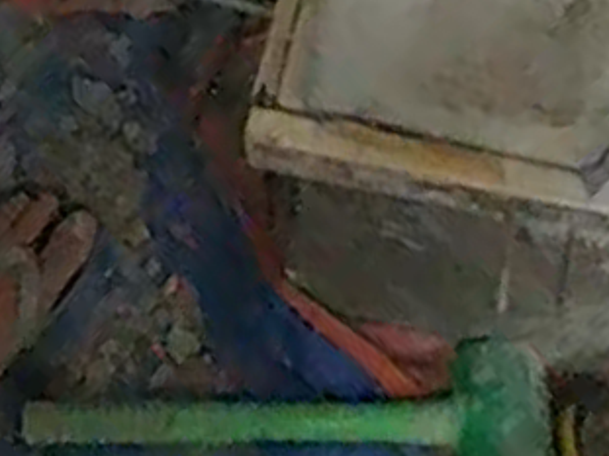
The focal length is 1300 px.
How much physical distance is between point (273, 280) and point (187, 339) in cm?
7.5

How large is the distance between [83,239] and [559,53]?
20.56 inches

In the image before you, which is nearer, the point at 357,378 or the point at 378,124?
the point at 378,124

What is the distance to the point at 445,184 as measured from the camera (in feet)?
1.885

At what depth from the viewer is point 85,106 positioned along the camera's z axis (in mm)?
977

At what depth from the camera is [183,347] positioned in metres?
0.931

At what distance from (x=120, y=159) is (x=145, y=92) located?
0.054m

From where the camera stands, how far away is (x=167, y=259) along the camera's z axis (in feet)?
3.115

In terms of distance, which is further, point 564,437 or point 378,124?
point 564,437

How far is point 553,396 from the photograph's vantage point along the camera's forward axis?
87.2 centimetres

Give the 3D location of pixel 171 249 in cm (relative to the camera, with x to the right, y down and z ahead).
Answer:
(-9.8, 1.6, 95.0)

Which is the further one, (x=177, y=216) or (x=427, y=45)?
(x=177, y=216)

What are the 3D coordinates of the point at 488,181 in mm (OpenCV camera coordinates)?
(79, -20, 565)

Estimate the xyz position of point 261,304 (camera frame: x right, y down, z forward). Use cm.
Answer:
(-3.1, 5.5, 92.9)

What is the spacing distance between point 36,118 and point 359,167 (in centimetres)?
46.7

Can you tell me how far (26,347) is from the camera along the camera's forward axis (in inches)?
36.02

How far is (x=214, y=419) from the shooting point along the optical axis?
913 mm

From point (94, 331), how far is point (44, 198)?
10.3 cm

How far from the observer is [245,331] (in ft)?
3.040

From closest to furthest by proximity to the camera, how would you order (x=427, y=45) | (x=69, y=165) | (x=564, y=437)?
(x=427, y=45) < (x=564, y=437) < (x=69, y=165)

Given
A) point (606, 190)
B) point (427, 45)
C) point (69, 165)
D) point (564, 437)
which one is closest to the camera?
point (427, 45)

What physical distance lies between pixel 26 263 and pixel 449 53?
1.661ft

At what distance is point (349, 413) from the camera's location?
0.905 meters
